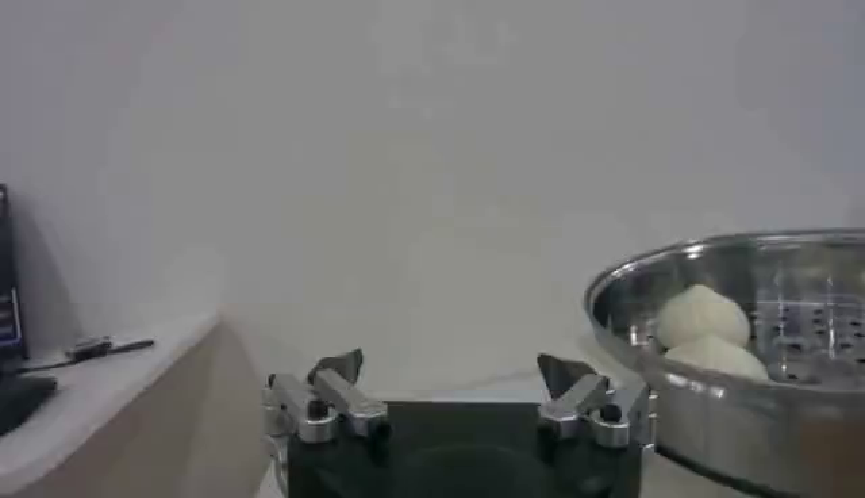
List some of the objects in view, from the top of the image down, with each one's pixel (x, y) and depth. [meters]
white steamed bun: [700, 311]; 0.395 m
white steamed bun: [710, 352]; 0.316 m
metal steamer pot: [802, 432]; 0.225 m

